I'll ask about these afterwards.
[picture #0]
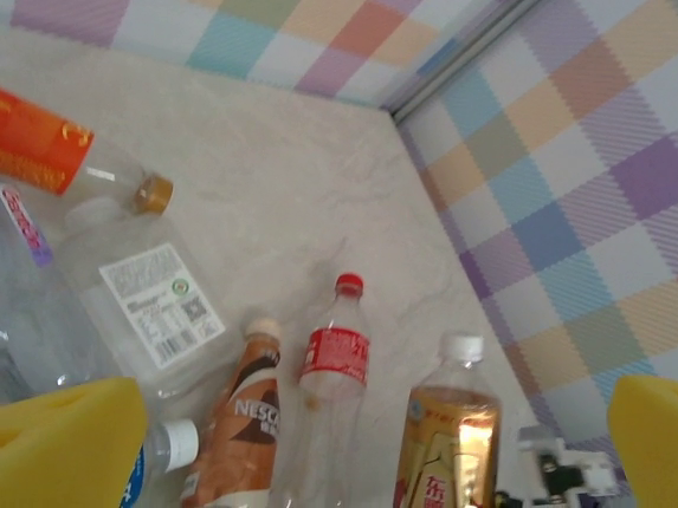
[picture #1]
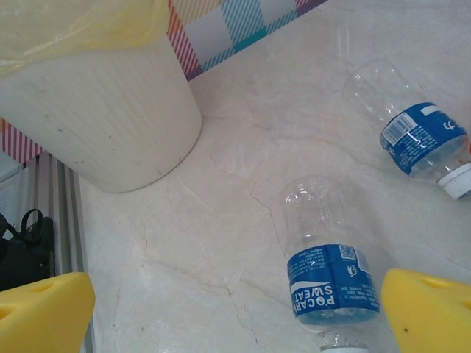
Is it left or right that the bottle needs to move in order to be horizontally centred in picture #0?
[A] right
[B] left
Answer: B
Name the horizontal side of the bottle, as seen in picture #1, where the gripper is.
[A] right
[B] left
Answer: B
